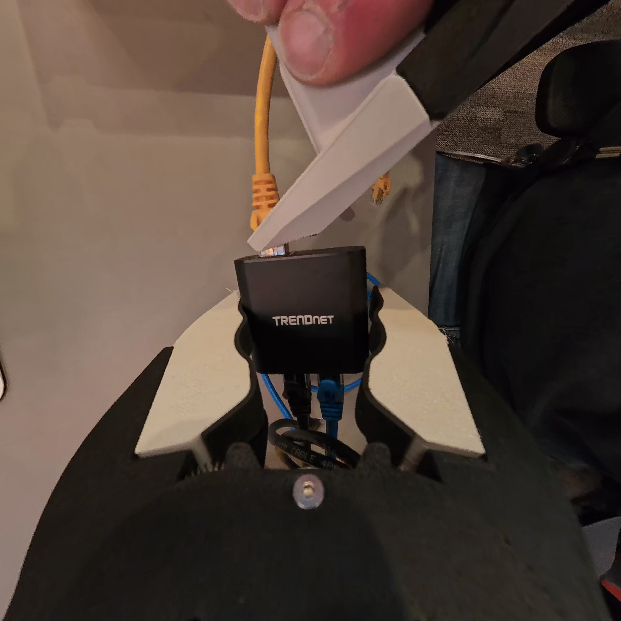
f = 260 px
Seen from the camera, of the pale table near column 101, row 235 and the small black switch near column 302, row 312 the further one is the pale table.
Between the spot at column 581, row 570 and the spot at column 618, row 16, the one closer to the camera is the spot at column 581, row 570.
Depth-wise, of the spot at column 541, row 394 and the spot at column 506, row 88, the nearer is the spot at column 541, row 394.
The Euclidean distance from the small black switch near column 302, row 312 to the spot at column 618, row 16 measures 74 inches.
